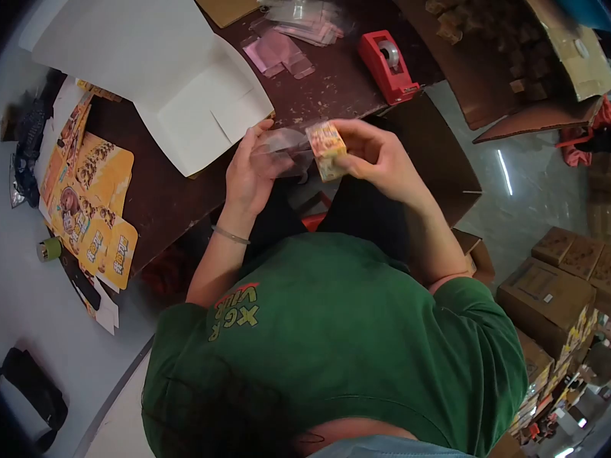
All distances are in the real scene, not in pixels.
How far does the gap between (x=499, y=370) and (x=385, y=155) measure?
267 mm

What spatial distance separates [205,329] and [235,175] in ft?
0.660

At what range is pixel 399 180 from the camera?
0.832 ft

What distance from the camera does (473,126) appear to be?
1.322 ft

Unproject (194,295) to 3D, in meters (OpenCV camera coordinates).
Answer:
(-0.185, 0.111, 0.348)

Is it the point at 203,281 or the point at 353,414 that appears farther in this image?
the point at 203,281

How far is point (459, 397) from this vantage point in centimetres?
13.0

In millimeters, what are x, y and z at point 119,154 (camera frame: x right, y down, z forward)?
(-439, -170, 400)

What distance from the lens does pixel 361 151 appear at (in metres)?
0.291

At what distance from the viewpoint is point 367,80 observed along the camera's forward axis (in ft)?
1.315

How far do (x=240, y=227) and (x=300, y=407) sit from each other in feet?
0.843

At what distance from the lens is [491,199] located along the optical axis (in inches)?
38.96

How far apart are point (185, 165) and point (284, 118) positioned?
209 mm

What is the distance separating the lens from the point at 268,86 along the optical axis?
0.400 meters

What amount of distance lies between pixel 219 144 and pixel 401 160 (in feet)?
1.050

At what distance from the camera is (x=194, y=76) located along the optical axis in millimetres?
379

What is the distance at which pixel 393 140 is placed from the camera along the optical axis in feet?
0.818

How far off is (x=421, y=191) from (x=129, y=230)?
59.6 cm

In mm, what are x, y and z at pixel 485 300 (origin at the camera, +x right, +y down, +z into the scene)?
(241, 99, 236)
